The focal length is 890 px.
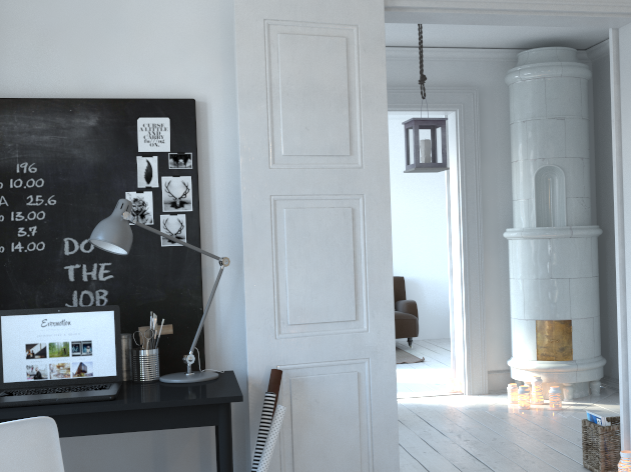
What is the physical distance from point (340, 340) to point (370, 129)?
0.93 m

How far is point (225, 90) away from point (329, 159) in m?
0.54

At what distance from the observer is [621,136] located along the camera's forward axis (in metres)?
4.45

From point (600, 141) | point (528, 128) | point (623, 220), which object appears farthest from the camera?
point (600, 141)

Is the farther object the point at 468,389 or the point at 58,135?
the point at 468,389

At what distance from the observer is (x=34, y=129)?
3.73m

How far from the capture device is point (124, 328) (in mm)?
3764

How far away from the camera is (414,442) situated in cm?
555

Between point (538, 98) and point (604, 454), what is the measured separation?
10.1 feet

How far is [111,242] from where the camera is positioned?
3.28 metres

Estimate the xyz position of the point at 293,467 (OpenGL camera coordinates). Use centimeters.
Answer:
(-9, -98, -377)

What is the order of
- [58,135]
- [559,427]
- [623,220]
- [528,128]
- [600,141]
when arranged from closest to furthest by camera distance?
[58,135] < [623,220] < [559,427] < [528,128] < [600,141]

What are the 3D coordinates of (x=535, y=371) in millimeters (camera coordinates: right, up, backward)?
(1691, -1045, -6704)

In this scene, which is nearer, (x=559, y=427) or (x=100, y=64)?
(x=100, y=64)

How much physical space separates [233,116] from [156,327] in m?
0.97

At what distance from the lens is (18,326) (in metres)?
3.39

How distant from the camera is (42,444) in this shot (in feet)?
8.53

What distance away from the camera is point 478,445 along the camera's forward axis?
5374 mm

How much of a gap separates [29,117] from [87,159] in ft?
0.91

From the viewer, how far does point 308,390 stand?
12.4 ft

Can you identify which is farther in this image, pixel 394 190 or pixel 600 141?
pixel 394 190

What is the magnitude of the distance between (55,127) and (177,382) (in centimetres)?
117

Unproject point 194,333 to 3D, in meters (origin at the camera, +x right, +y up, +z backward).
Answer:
(-0.51, -0.41, -3.81)
